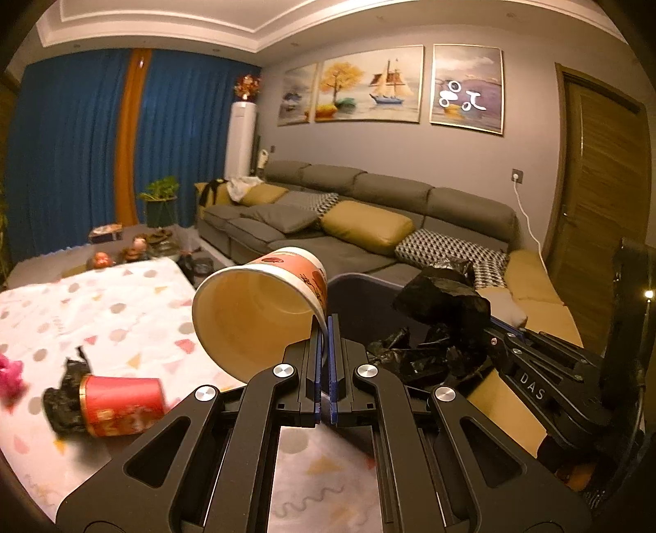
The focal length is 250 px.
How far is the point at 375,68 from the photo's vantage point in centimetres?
177.7

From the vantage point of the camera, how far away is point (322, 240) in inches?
68.22

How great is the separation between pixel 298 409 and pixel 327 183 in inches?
87.66

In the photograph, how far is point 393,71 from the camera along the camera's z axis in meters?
1.681

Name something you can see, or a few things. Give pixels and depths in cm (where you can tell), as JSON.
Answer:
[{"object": "large orange-and-white paper tub", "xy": [263, 312], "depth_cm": 16.2}, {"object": "pink scrap", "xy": [10, 377]}, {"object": "red paper cup", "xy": [123, 406]}, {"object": "dark bin", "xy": [361, 295], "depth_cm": 41.6}]

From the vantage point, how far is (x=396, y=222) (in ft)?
5.207

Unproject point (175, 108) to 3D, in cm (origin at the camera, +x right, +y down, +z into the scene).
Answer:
(-186.0, -189.2, 225.0)

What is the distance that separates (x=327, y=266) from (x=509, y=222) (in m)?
1.188

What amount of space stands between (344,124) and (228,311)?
244.8 cm

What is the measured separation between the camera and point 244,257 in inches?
73.84

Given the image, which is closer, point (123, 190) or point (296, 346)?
point (296, 346)

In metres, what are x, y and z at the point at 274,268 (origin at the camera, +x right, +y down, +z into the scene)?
(-0.023, 0.003, 0.112)

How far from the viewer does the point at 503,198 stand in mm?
1389

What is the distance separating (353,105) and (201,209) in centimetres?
187.2

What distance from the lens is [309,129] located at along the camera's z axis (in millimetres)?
2483

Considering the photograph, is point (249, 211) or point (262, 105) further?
point (262, 105)

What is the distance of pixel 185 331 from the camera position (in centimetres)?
31.5

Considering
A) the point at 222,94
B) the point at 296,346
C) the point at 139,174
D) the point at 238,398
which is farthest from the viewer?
the point at 222,94
